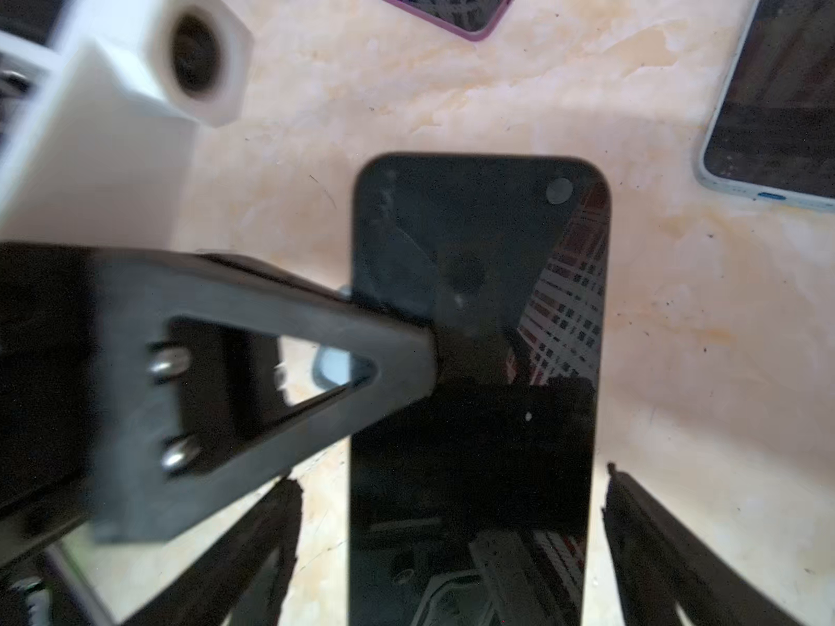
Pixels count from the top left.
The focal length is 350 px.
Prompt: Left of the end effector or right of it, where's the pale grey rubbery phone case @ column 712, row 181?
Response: Right.

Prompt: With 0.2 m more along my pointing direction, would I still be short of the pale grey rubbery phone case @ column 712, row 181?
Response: No.

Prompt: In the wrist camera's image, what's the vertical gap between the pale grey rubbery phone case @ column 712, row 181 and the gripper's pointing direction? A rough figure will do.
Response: Up: 0.06 m.

